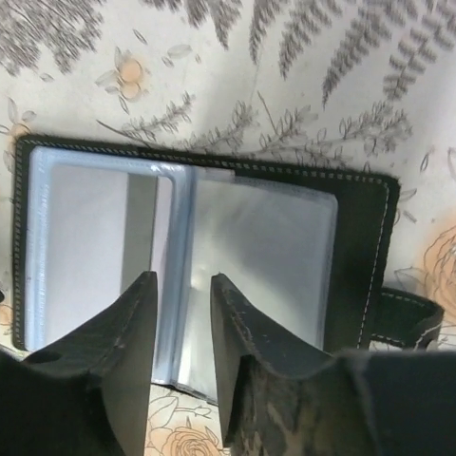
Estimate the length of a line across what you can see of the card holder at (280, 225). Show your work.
True size ~ 17.7 cm
Opposite edges: (14, 254), (425, 300)
Size in pixels = sqrt((425 - 14)**2 + (300 - 254)**2) = 414 px
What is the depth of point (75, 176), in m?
0.18
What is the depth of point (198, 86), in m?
0.16
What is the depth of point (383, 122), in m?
0.15
